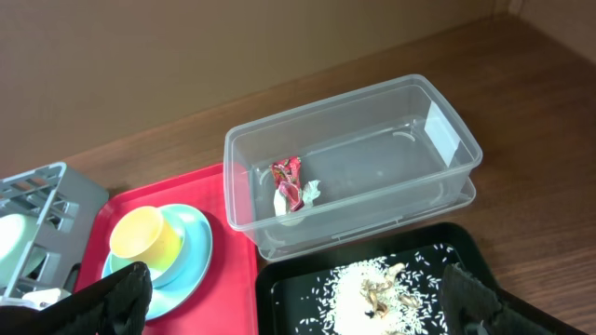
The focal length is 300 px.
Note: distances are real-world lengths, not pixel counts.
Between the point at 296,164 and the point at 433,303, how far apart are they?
27.7cm

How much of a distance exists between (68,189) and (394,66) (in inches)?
25.92

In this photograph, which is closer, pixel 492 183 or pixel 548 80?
pixel 492 183

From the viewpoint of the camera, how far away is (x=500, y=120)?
0.492 metres

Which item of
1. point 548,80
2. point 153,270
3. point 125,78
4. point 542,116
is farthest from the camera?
point 125,78

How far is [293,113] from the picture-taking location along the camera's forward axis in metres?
0.465

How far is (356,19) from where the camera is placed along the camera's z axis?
24.20 inches

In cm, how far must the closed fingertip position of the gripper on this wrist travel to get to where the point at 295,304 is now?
32.5

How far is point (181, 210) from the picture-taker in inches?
20.01

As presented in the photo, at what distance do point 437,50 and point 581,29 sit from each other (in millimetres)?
233

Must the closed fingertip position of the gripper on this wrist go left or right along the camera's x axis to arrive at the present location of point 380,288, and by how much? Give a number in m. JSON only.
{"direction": "right", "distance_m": 0.106}

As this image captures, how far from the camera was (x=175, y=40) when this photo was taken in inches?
22.45

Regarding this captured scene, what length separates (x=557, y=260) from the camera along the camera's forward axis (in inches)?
13.89

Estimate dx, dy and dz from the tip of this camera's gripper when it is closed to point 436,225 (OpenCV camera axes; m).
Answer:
(0.176, 0.039, 0.281)

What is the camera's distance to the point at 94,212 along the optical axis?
545mm

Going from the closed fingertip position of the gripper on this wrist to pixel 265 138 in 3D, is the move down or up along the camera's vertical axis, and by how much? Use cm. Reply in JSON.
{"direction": "up", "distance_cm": 8.0}

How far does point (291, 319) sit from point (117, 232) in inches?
10.29

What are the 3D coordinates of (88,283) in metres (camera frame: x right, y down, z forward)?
(-0.331, 0.187, 0.479)

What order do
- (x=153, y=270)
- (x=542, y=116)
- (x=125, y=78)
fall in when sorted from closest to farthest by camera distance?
(x=153, y=270) < (x=542, y=116) < (x=125, y=78)

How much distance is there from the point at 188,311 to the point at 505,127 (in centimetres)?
55.5

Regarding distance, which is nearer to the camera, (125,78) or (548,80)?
(548,80)

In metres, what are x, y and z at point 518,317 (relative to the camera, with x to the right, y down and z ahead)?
(0.047, 0.032, 0.063)

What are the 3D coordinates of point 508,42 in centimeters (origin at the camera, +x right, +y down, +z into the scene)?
(43.2, -25.1, 60.4)

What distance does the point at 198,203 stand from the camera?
20.77 inches

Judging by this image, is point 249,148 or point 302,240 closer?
point 302,240

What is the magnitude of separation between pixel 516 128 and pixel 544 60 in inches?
7.38

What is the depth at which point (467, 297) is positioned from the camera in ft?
0.263
